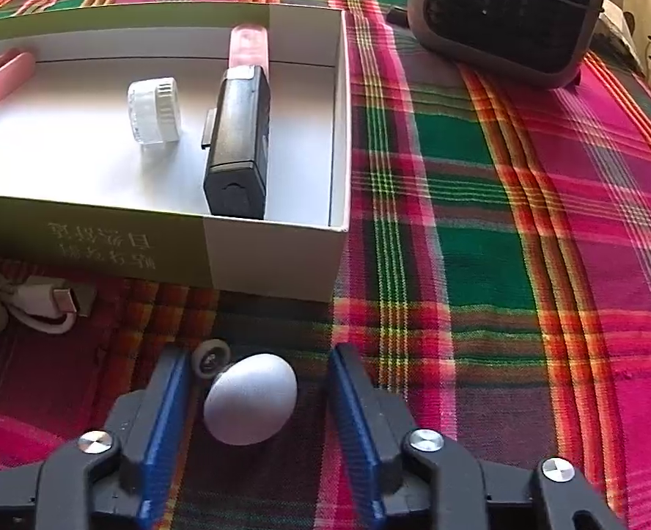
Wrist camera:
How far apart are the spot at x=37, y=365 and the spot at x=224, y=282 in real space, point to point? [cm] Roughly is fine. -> 7 cm
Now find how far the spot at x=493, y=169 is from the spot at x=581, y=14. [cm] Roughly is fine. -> 12 cm
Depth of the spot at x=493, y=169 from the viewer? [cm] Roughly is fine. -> 20 cm
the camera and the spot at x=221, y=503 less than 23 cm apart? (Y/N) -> Y
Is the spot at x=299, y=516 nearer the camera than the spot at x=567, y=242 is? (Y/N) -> Y
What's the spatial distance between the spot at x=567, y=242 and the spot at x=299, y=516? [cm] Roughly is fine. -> 15 cm
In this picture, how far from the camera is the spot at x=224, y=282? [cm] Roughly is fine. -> 14 cm
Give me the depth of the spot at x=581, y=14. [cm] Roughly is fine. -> 20 cm
